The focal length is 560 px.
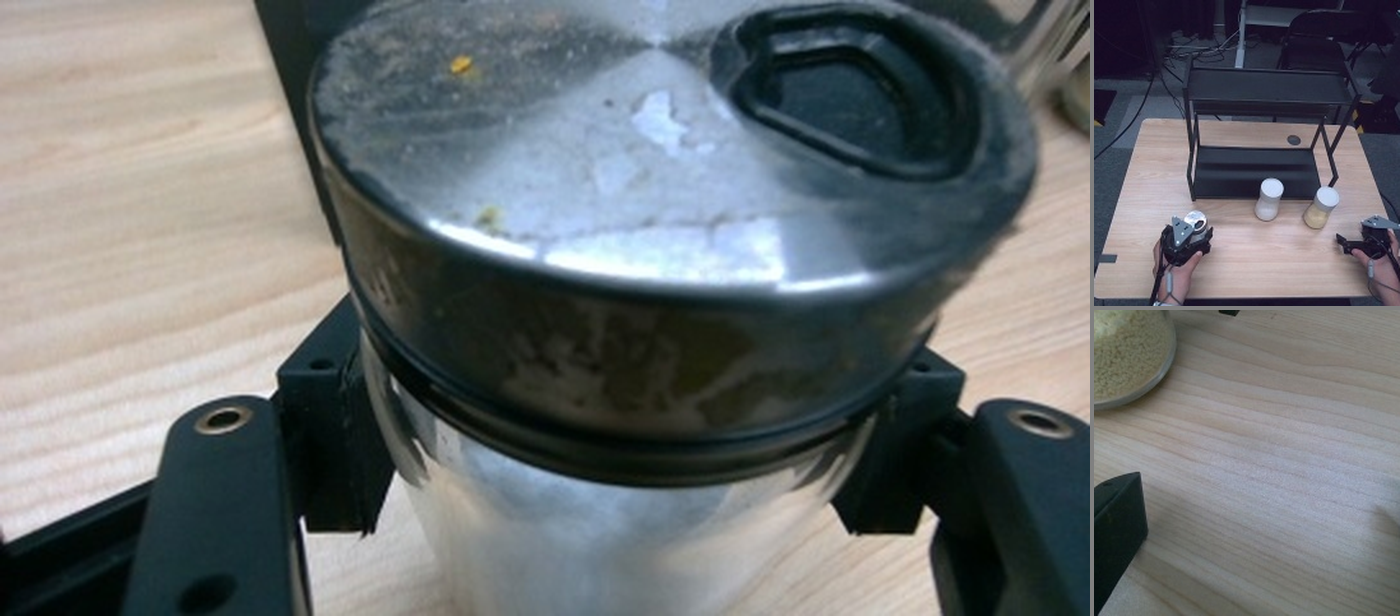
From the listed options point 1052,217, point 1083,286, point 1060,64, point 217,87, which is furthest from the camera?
point 1060,64

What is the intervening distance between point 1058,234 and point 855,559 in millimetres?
153

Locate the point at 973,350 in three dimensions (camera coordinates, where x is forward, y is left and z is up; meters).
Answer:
(0.150, -0.116, -0.011)

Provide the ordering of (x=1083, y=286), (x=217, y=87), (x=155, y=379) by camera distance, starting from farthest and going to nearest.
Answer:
(x=217, y=87) > (x=1083, y=286) > (x=155, y=379)

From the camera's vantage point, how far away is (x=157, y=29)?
25.8cm

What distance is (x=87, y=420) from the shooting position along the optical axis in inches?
5.29

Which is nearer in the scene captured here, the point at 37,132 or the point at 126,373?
the point at 126,373

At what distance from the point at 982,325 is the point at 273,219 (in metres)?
0.216

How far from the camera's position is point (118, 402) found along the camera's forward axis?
0.453ft

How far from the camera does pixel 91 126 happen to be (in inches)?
8.23

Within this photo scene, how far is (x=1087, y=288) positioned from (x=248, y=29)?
0.346 m

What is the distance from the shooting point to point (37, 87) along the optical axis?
227 millimetres

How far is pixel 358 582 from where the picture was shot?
0.117 meters

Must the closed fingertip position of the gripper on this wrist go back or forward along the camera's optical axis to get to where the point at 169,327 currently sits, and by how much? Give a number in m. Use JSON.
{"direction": "forward", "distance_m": 0.041}

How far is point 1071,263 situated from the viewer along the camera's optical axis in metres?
0.179

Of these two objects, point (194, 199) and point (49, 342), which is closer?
point (49, 342)

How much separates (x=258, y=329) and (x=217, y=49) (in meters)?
0.169

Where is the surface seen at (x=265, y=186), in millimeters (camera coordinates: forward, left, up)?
(191, 96, 42)

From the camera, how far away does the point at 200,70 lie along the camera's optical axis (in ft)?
0.776

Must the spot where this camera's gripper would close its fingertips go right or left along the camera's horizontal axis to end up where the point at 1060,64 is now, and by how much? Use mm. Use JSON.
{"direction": "right", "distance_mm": 250}

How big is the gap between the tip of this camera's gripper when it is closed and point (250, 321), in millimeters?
101

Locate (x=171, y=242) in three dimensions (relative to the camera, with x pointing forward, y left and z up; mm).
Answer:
(173, 117, 21)

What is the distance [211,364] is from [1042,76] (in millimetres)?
380

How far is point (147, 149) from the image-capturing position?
0.661 feet

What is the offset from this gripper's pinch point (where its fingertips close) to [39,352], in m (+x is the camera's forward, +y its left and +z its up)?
(0.033, 0.142, -0.010)

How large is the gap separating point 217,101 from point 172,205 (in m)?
0.064

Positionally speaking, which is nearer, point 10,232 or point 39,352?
point 39,352
